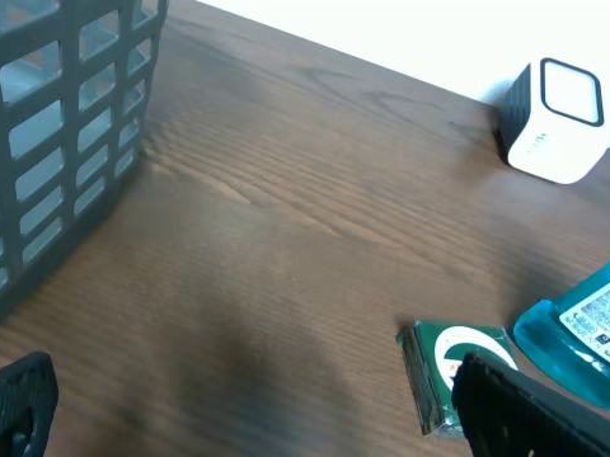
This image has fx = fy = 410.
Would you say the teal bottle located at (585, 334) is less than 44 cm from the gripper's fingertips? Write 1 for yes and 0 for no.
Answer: 1
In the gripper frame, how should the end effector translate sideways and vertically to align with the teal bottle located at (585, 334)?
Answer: right: 20.3 cm; down: 9.6 cm
